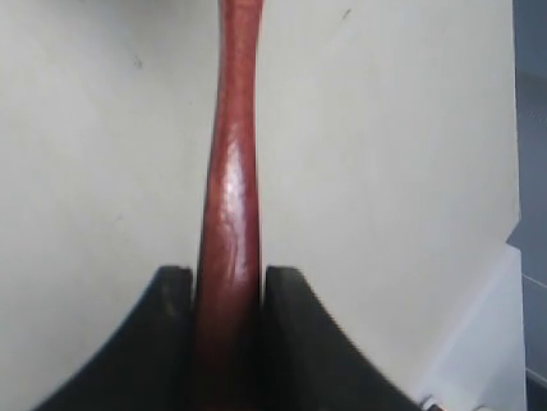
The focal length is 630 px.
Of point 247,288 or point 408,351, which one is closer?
point 247,288

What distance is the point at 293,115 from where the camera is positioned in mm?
347

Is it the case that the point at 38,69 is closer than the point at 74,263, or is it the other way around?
the point at 38,69

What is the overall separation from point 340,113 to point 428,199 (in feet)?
0.574

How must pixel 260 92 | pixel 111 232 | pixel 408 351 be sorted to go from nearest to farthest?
pixel 111 232 < pixel 260 92 < pixel 408 351

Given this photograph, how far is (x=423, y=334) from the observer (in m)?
0.641

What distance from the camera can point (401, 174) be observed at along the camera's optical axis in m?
0.473

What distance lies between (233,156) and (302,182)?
27.0 centimetres

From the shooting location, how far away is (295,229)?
15.57 inches

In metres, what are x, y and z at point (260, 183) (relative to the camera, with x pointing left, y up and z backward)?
(0.007, 0.012, -0.349)

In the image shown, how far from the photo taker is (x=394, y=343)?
0.593 meters

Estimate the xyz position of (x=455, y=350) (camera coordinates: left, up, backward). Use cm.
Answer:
(-19.6, -15.4, -72.0)

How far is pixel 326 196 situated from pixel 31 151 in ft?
0.702

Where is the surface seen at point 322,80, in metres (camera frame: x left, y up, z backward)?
(-0.028, 0.071, -0.353)

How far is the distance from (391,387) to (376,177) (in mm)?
370

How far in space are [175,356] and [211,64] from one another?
215 mm

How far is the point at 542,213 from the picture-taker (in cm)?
115.3

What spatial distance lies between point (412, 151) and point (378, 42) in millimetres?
114

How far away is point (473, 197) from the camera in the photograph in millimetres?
596

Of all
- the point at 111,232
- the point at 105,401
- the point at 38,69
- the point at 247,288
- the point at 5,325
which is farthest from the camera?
the point at 111,232

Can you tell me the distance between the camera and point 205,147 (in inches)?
11.97

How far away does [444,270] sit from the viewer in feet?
2.015

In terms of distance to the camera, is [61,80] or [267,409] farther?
[61,80]
